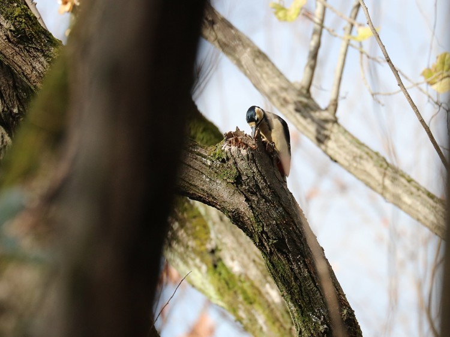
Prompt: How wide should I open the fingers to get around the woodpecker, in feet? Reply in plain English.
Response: The woodpecker: about 0.2 ft.

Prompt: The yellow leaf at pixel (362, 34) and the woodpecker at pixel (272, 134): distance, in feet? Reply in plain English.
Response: approx 0.8 ft

